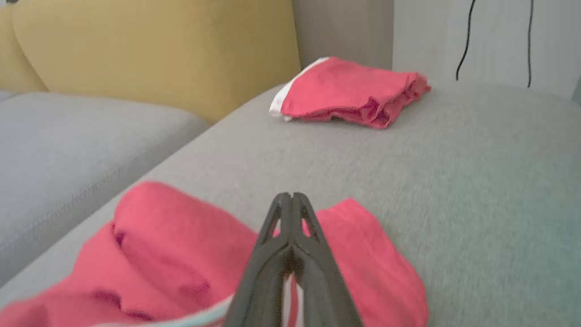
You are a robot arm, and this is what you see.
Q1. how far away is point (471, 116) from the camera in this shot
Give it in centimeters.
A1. 31.3 cm

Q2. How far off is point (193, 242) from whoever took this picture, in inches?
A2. 4.8 in

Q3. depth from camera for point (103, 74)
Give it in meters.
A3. 0.837 m

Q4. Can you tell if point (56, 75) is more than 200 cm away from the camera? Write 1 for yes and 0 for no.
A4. 0

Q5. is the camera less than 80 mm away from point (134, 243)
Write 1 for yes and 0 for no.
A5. 0

